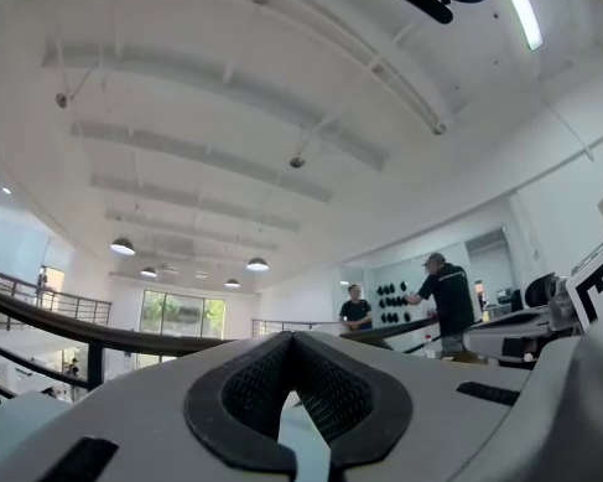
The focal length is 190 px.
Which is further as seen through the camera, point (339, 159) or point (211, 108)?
point (339, 159)

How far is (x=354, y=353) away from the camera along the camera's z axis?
0.249 feet

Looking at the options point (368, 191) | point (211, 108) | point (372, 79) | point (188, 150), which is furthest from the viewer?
point (368, 191)

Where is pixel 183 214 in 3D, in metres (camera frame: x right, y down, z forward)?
(-2.986, -0.664, 4.225)

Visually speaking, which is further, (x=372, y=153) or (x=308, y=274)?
(x=308, y=274)

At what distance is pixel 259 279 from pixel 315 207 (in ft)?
10.996

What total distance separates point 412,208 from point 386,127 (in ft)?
4.373

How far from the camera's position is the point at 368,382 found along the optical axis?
53 mm

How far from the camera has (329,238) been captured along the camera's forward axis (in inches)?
169.78

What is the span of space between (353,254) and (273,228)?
2391 mm

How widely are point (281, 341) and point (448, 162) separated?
3204mm

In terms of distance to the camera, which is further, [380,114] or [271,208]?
[271,208]

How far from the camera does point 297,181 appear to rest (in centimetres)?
379.7

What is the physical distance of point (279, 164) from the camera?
3.334 m

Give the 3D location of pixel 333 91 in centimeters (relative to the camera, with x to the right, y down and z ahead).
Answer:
(45.5, -199.7, 209.2)

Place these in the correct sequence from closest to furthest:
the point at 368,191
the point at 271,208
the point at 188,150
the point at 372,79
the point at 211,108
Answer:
the point at 372,79, the point at 211,108, the point at 188,150, the point at 368,191, the point at 271,208

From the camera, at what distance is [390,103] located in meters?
2.136

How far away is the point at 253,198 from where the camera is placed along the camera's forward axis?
4.140 meters

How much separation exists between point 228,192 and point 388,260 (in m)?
4.244

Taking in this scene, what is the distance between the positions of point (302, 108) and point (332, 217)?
2452mm

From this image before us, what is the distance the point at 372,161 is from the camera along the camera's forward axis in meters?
3.097

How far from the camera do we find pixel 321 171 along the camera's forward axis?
3.518m

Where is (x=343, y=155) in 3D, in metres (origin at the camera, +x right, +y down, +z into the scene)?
(0.753, -1.503, 3.105)
